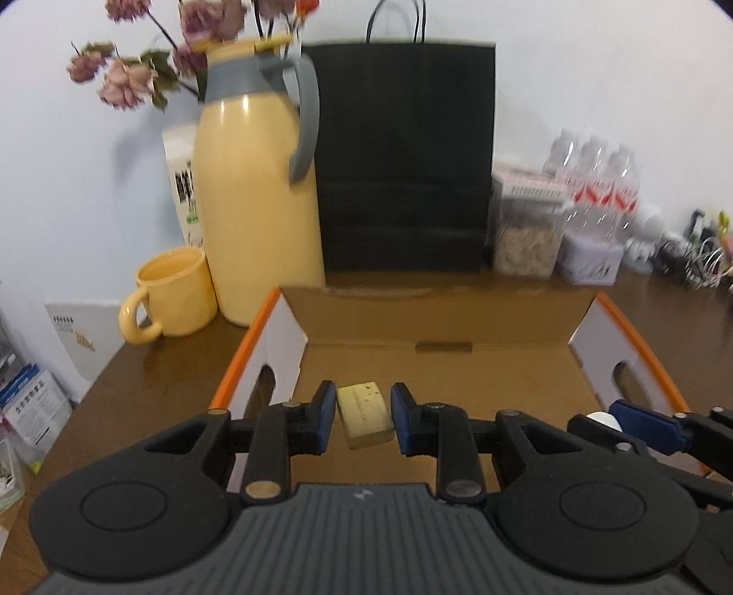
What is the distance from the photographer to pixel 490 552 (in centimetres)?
4.1

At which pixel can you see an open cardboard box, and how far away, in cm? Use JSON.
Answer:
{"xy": [439, 320], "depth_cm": 32.4}

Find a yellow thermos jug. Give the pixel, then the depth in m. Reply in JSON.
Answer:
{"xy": [257, 196], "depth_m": 0.305}

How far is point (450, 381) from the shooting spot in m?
0.300

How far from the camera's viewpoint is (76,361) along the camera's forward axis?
2.838 feet

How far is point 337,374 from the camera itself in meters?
0.312

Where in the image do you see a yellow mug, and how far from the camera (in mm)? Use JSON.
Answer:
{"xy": [169, 295], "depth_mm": 338}

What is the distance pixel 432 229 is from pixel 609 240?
0.309 meters

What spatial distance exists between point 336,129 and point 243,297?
243 millimetres

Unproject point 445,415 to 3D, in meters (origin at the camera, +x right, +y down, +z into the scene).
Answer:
(0.024, 0.033, 0.098)

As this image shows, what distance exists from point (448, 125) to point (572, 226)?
27.9cm

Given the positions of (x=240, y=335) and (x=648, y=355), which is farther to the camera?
(x=240, y=335)

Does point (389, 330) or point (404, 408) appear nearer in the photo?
point (404, 408)

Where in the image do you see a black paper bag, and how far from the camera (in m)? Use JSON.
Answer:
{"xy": [403, 155], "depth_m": 0.411}

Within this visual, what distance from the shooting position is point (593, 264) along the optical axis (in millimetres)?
434

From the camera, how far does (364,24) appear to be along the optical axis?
0.393m

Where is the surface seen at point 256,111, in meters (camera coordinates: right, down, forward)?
(-0.102, -0.183, 0.276)

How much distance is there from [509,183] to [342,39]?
13.28 inches

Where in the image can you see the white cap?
(602,419)

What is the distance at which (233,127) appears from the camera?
0.275m

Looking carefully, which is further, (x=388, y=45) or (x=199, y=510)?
(x=388, y=45)

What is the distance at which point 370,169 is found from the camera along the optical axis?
0.427 m

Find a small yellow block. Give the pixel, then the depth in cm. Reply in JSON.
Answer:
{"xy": [365, 414], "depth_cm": 14.6}
